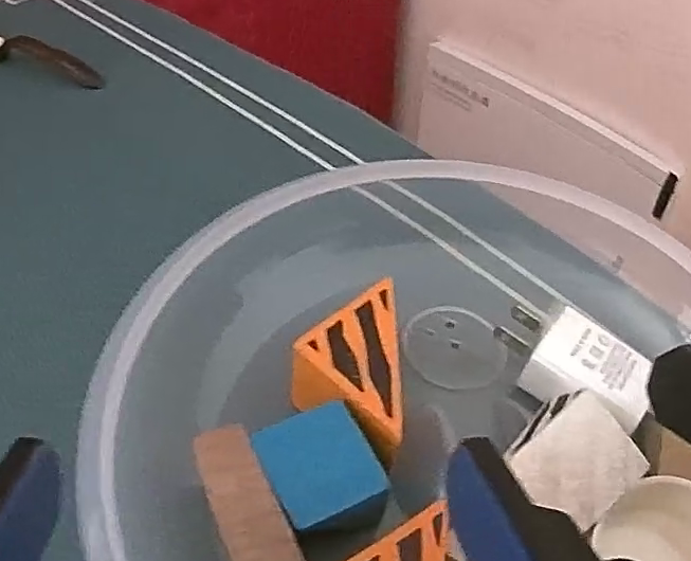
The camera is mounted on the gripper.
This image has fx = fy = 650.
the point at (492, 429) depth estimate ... 201 mm
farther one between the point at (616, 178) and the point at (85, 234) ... The point at (616, 178)
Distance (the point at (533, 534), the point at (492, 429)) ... 118 mm
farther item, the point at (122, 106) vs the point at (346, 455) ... The point at (122, 106)
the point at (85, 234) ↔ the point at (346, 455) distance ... 155 mm
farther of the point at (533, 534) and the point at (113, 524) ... The point at (113, 524)
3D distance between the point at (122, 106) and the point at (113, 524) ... 249 mm
